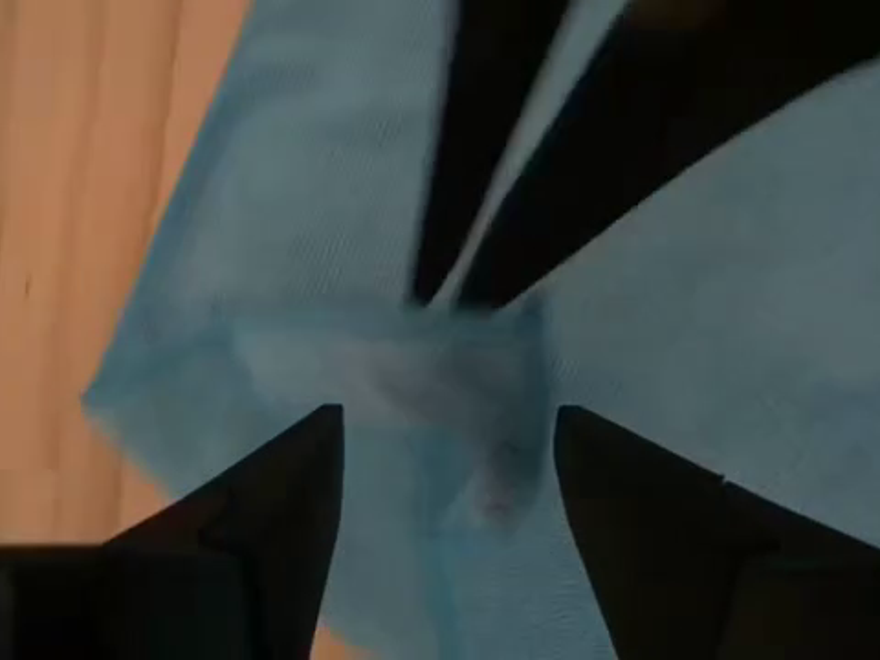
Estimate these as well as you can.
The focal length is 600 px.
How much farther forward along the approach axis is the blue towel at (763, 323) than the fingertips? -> 7.7 cm.
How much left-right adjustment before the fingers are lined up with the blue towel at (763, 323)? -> Right by 10.0 cm.
